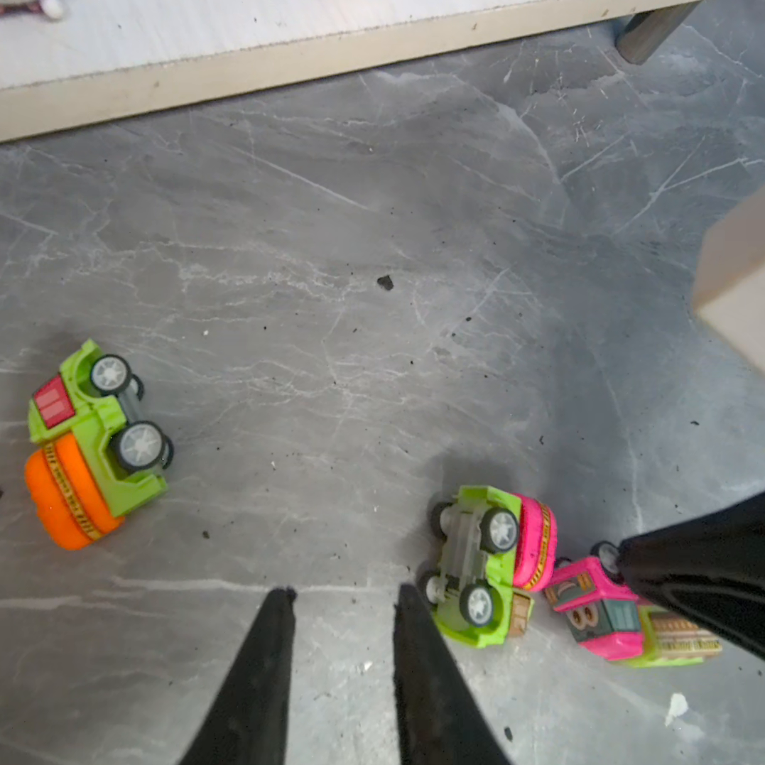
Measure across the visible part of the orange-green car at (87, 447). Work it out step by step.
Physical span ≈ 4.2 cm
Edge pixels: (40, 387), (135, 508)
Apparent span = √((135 - 40)² + (508 - 387)²) = 154 px
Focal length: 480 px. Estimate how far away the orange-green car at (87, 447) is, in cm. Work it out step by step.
Depth = focal length · physical span / apparent span = 480 · 4.2 / 154 = 13.1 cm
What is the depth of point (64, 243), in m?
0.176
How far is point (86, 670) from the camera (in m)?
0.141
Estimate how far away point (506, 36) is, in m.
0.197
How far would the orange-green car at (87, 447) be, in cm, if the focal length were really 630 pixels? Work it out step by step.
Depth = focal length · physical span / apparent span = 630 · 4.2 / 154 = 17.2 cm
